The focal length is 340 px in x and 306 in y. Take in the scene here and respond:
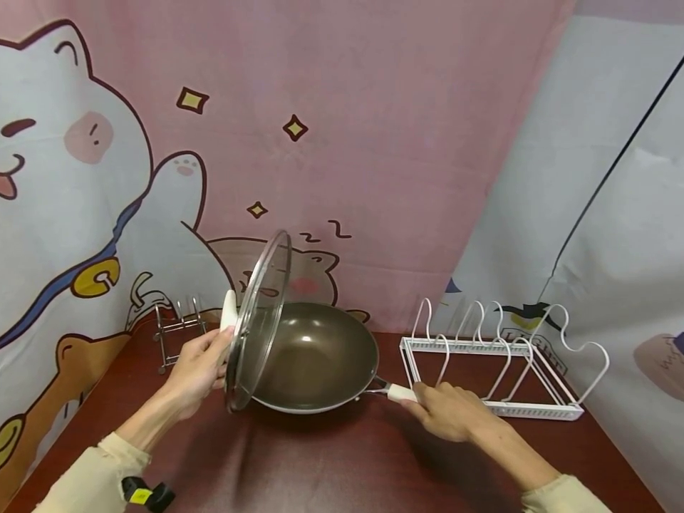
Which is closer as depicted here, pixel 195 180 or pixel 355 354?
pixel 195 180

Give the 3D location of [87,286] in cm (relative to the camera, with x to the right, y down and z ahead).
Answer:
(-47.4, 6.3, 58.4)

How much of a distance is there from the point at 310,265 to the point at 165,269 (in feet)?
1.108

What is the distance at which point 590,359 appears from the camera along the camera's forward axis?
2.173 feet

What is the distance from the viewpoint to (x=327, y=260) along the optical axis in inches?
29.00

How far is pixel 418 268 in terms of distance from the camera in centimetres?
74.6

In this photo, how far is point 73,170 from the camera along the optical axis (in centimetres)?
49.3

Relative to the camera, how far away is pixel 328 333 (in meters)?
0.756

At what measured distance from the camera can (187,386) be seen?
0.414 m

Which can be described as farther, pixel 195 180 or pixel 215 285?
pixel 215 285

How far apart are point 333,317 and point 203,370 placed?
0.373m

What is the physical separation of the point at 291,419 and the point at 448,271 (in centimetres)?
45.9

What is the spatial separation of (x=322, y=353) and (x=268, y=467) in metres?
0.269

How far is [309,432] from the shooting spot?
1.958 ft

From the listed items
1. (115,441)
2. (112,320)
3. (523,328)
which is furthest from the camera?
(523,328)

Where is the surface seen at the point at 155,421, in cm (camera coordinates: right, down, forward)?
(-22.6, 22.1, 38.5)

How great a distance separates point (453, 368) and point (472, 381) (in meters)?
0.066

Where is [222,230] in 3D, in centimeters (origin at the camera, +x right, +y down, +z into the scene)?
(-24.4, -5.8, 66.5)

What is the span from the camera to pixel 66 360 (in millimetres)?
566

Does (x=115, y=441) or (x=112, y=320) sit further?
(x=112, y=320)

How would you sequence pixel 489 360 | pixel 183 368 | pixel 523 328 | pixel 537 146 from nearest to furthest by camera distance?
pixel 183 368, pixel 537 146, pixel 489 360, pixel 523 328

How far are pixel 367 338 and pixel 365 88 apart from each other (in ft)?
1.822

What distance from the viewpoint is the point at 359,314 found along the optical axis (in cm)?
82.4
